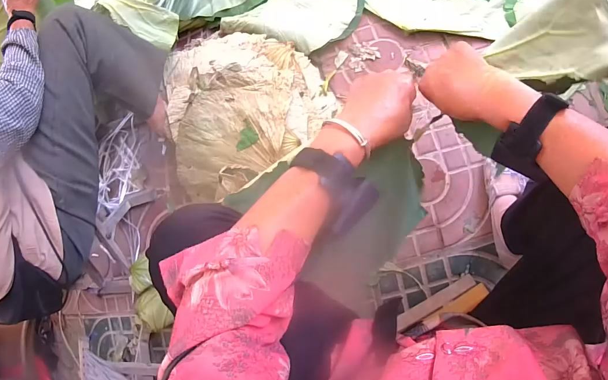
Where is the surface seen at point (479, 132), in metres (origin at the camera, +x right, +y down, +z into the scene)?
(0.217, -0.069, 0.399)

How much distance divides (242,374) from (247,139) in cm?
57.9

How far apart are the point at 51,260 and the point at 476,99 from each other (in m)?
0.664

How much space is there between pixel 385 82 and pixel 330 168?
11.5 centimetres

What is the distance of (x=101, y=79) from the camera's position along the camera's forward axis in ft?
1.908

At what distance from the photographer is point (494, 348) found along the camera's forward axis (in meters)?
0.254

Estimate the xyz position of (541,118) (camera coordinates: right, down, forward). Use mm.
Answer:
(196, -56, 244)

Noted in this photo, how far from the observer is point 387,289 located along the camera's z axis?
681 millimetres

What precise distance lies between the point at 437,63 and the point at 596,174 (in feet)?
0.652

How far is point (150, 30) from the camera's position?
2.326 feet

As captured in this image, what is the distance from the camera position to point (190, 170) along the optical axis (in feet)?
2.608

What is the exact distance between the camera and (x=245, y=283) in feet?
0.918

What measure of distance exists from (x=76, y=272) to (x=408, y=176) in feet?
1.946

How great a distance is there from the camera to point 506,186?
0.586m

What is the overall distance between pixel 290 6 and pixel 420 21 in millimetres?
322

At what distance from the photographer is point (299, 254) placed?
31.2 cm

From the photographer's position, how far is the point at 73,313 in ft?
2.899

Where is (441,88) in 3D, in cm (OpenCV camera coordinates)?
(13.6, -9.9, 32.4)
